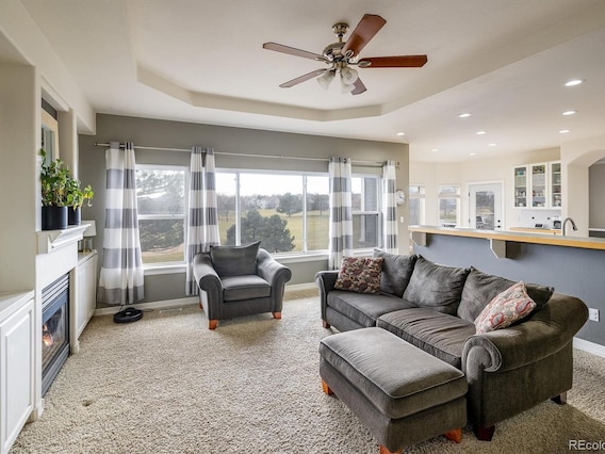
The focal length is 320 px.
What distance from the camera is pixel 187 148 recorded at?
180 inches

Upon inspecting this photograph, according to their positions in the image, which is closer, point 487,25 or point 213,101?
point 487,25

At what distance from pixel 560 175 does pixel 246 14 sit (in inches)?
267

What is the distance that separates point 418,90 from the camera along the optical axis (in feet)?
12.5

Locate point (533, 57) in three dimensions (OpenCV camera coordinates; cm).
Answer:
(191, -141, 268)

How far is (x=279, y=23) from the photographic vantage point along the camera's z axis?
2.50m

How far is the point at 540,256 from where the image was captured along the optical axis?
341 centimetres

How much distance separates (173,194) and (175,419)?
10.7 feet

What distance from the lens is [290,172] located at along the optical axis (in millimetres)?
5321

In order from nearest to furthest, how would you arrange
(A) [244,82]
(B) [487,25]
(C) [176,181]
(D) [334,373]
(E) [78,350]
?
(D) [334,373], (B) [487,25], (E) [78,350], (A) [244,82], (C) [176,181]

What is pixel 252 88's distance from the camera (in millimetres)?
3816

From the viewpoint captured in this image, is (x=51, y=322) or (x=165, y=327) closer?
(x=51, y=322)

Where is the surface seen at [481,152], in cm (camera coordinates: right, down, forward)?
(402, -166, 723)

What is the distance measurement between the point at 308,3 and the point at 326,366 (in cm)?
255

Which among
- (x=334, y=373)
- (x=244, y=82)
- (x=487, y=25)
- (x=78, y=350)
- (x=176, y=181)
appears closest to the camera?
(x=334, y=373)

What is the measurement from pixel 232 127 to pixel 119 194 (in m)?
1.87

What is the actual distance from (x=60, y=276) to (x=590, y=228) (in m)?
9.16

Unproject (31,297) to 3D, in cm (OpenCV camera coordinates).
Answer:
(-175, 46, 202)

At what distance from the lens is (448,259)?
4.42m

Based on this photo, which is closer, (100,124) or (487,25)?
(487,25)

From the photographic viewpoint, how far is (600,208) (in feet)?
22.6

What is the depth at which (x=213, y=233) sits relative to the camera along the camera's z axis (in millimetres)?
4584

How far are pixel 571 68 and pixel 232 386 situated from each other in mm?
3985
